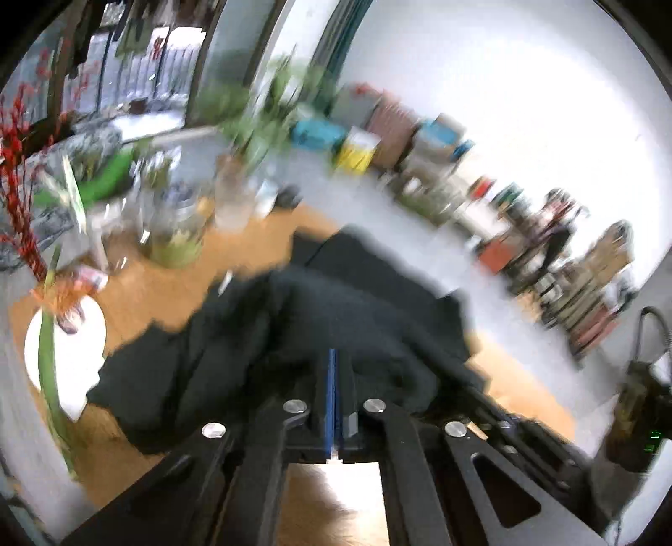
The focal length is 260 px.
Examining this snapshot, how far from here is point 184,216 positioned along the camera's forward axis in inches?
12.98

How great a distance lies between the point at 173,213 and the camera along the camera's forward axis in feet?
1.03

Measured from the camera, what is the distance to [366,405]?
7.8cm

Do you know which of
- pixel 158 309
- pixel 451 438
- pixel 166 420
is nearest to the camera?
pixel 451 438

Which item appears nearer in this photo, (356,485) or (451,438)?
(451,438)

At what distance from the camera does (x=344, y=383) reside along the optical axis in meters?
0.09

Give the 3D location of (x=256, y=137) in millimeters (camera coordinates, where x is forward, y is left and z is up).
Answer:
(381, 132, 253)

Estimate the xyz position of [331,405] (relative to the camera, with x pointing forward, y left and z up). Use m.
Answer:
(0.081, 0.000, -0.041)

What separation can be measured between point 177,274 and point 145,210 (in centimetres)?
11.6

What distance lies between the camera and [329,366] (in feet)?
0.34

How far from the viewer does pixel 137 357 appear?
0.23m

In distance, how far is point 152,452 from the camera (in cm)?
18.2

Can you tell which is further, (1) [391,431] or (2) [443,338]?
(2) [443,338]

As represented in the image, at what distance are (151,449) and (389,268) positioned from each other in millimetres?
499

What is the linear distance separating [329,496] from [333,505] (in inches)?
0.54

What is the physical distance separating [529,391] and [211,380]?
65.2 cm

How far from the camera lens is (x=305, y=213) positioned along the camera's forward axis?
597 millimetres
